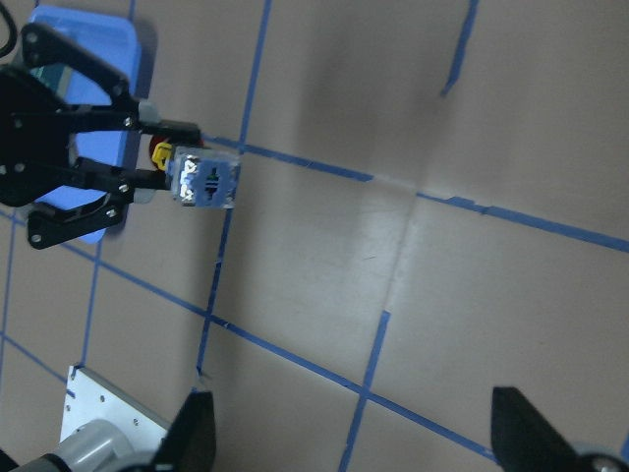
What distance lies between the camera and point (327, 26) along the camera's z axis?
52.0cm

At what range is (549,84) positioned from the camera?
0.419 m

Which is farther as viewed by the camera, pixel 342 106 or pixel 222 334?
pixel 222 334

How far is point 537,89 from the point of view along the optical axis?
1.393 ft

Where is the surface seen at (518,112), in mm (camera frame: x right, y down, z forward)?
(191, -117, 433)

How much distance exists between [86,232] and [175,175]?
0.245ft

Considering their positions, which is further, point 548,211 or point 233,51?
point 233,51

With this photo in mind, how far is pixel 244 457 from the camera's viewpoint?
2.037 feet

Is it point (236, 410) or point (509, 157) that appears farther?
point (236, 410)

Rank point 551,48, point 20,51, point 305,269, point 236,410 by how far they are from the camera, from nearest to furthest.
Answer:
point 20,51
point 551,48
point 305,269
point 236,410

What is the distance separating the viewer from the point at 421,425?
1.638 ft

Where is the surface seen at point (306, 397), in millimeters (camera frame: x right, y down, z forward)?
(-13, 201, 568)

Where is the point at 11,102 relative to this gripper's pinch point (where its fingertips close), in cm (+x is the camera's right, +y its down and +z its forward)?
(-19.8, -13.9, 11.7)

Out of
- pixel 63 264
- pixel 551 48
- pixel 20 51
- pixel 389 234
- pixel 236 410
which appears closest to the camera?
pixel 20 51

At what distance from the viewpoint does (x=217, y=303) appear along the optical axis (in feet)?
2.052

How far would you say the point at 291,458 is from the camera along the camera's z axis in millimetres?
584

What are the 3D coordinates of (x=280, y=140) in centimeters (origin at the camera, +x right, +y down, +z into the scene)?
(-4.4, -11.8, 56.0)

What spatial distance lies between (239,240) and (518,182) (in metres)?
0.342

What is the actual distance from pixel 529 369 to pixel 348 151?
29.2 centimetres

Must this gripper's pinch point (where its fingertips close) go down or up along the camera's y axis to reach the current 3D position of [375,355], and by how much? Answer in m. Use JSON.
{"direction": "down", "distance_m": 0.078}

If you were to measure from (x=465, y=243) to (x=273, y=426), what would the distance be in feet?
1.122

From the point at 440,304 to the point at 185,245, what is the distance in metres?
0.361

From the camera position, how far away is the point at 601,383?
1.363 feet

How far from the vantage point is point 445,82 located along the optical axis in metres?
0.463

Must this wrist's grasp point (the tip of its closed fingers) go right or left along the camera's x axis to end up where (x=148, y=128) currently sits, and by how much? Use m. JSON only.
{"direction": "left", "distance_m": 0.127}

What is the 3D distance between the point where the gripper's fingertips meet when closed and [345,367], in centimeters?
39.1

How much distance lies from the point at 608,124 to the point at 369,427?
1.301 ft
